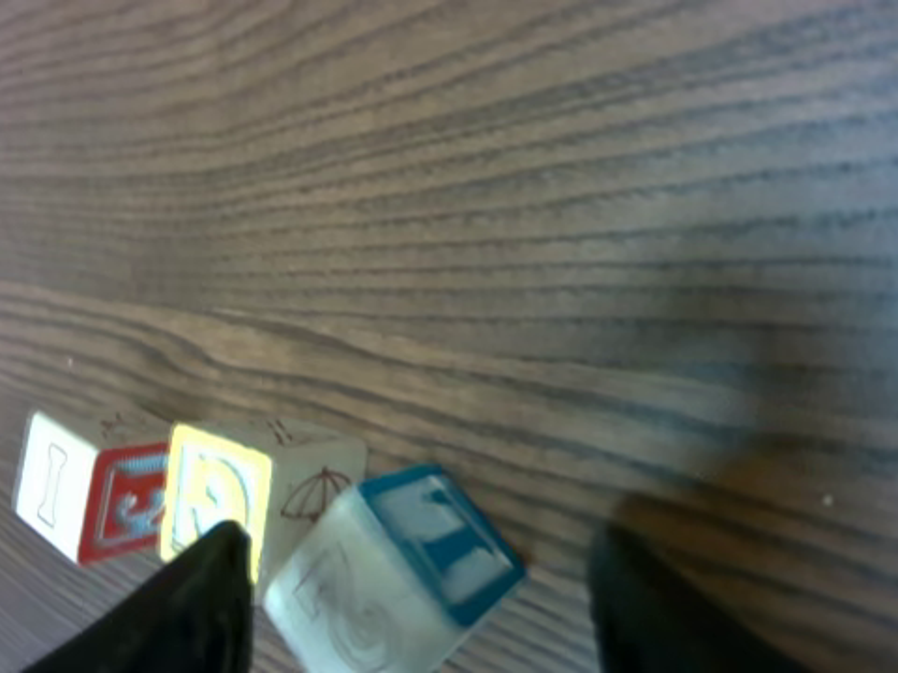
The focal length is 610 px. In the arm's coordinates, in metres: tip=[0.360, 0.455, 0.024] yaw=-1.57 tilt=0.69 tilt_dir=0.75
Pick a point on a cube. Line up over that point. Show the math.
Cube: at (94, 457)
Spot straight below the gripper: (501, 520)
Offset right in the picture ≈ -0.094 m
Offset up in the picture ≈ 0.008 m
Picture right, in the arm's axes = (cos(yaw), sin(yaw)) = (cos(-1.57), sin(-1.57)) = (0.001, -1.000)
Picture up, in the arm's axes = (-sin(yaw), cos(yaw)) = (1.000, 0.001)
Move = offset right · picture right + offset up · picture up = -0.094 · (0.001, -1.000) + 0.008 · (1.000, 0.001) = (0.008, 0.094) m
Goal = tip + move = (0.360, 0.455) + (0.008, 0.094) = (0.368, 0.549) m
Distance to move = √(0.008² + 0.094²) = 0.094 m
Already lined up (within 0.02 m)? 0.094 ≥ 0.02, so no
